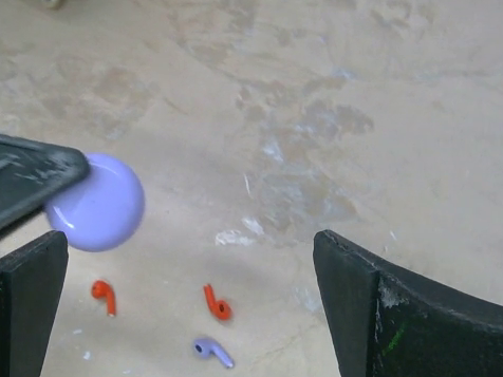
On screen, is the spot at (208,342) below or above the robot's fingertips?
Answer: Below.
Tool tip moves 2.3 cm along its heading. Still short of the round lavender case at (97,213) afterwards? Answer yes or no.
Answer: Yes.
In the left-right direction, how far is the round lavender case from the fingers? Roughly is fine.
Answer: 5 cm left.
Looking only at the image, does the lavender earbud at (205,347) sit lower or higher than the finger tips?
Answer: Lower.
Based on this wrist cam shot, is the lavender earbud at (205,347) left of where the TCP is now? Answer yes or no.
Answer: No.
